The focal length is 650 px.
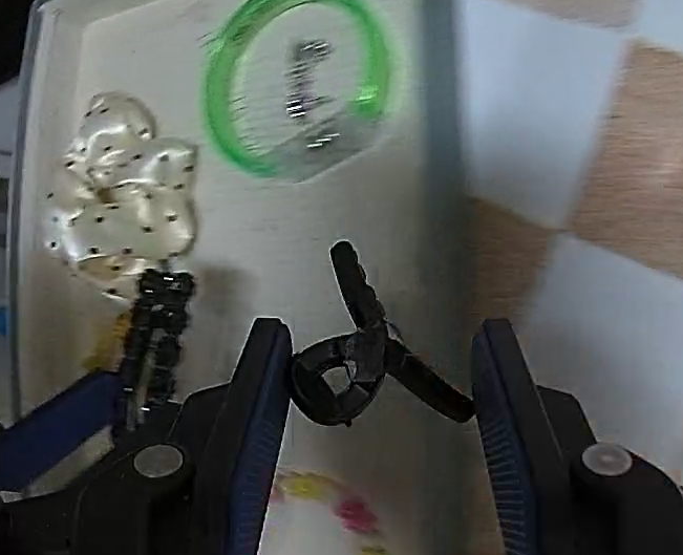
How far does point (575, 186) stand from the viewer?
0.630 feet

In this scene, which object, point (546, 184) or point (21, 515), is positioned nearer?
point (21, 515)

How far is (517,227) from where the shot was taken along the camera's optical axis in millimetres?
202

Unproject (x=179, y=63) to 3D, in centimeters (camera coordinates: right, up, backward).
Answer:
(-7.3, 9.3, -26.8)

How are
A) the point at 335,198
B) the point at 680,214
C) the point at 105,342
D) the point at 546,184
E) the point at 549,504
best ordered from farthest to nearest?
1. the point at 105,342
2. the point at 335,198
3. the point at 546,184
4. the point at 680,214
5. the point at 549,504

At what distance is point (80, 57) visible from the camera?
31.0cm

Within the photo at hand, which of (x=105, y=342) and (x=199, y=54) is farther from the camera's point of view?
(x=105, y=342)

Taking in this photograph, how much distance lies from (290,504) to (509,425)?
0.540ft

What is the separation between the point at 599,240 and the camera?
7.43 inches

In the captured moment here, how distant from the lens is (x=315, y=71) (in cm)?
23.2

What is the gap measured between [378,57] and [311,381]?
0.419 feet

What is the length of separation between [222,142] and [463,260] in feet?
0.33

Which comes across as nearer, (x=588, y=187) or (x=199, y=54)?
(x=588, y=187)

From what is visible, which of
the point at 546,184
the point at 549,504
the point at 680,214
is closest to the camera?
the point at 549,504

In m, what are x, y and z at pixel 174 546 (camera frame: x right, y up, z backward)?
(-0.021, -0.034, -0.075)

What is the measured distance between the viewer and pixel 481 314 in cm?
20.9

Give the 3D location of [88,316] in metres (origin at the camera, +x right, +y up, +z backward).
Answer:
(-0.123, -0.022, -0.298)

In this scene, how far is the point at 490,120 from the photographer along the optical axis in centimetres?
20.6

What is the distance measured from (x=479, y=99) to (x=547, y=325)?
79 mm

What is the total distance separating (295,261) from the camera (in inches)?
9.35

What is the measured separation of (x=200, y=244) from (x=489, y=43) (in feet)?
0.45

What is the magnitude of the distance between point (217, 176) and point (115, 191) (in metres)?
0.04

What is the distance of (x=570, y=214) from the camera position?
19.3cm
